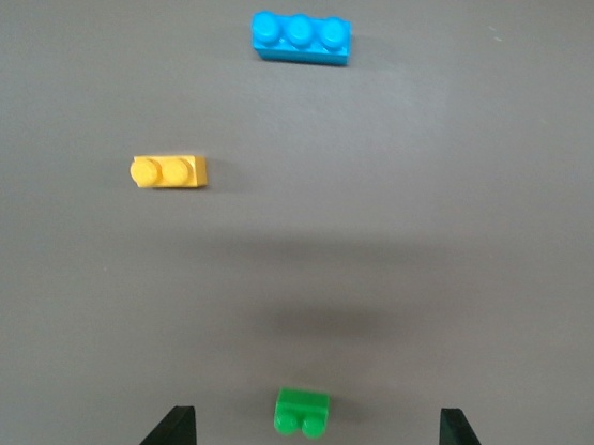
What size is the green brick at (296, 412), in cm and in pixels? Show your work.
Physical size ≈ 6.5 cm
Opposite edges: (275, 410), (328, 416)
Size in the image = sqrt((328 - 275)^2 + (416 - 410)^2) = 53 px
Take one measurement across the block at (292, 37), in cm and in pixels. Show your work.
Physical size ≈ 9.2 cm
Opposite edges: (253, 34), (350, 42)
Size in the image = sqrt((350 - 253)^2 + (42 - 34)^2) = 97 px
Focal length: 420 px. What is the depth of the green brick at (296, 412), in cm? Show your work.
Distance from the camera = focal length * physical size / size in the image = 420 * 6.5 / 53 = 51.5 cm
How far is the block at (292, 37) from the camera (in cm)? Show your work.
Distance from the camera = focal length * physical size / size in the image = 420 * 9.2 / 97 = 39.8 cm
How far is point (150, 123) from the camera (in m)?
0.45
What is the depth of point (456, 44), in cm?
44.0
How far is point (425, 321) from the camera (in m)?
0.51
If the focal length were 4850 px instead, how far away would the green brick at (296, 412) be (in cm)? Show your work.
Distance from the camera = focal length * physical size / size in the image = 4850 * 6.5 / 53 = 594.8 cm
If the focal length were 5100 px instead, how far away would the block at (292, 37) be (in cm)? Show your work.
Distance from the camera = focal length * physical size / size in the image = 5100 * 9.2 / 97 = 483.7 cm
